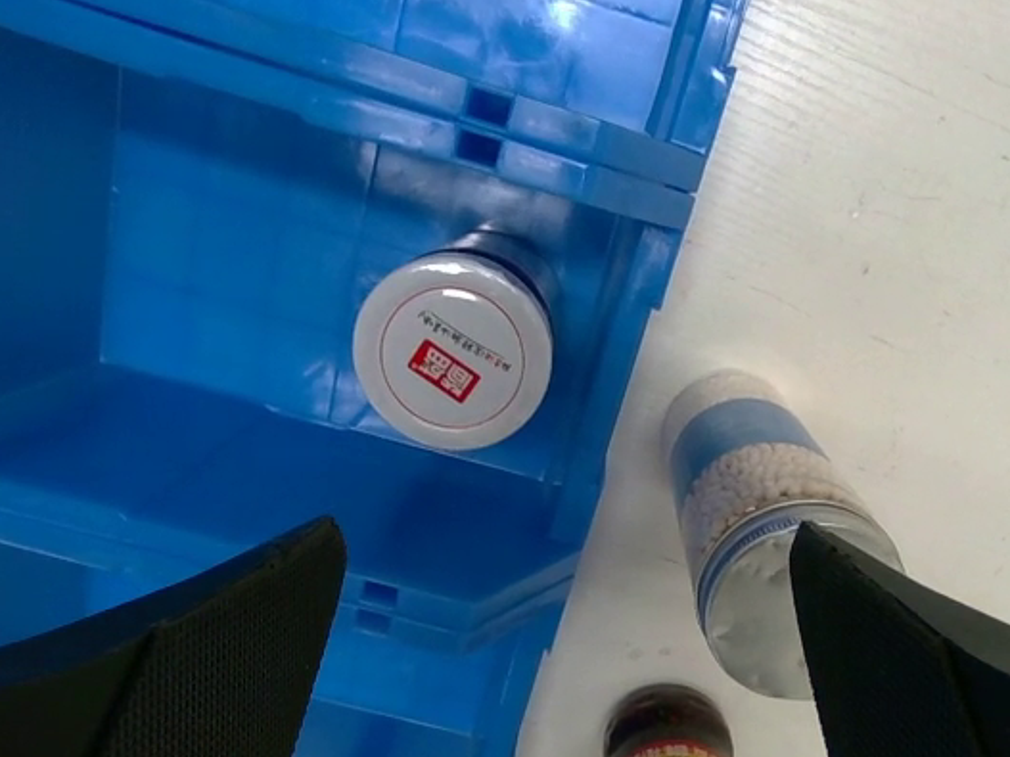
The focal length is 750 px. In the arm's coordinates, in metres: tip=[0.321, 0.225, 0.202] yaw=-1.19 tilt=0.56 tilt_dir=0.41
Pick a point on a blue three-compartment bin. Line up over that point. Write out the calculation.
Blue three-compartment bin: pixel (219, 154)
Going straight down, the gripper lands at: (586, 378)
Gap right in the picture ~ -0.150 m
Gap up in the picture ~ 0.080 m
Picture right, in the arm's axes = (cos(yaw), sin(yaw)) = (cos(-1.19), sin(-1.19)) = (0.372, -0.928)
Picture up, in the arm's axes = (-sin(yaw), cos(yaw)) = (0.928, 0.372)
Move = gap right * picture right + gap up * picture up = -0.150 * (0.372, -0.928) + 0.080 * (0.928, 0.372) = (0.018, 0.169) m
Target = tip + move = (0.321, 0.225) + (0.018, 0.169) = (0.339, 0.394) m
Length of the move = sqrt(0.018**2 + 0.169**2) = 0.170 m
Lined up to begin with (within 0.02 m)? 0.170 >= 0.02, so no
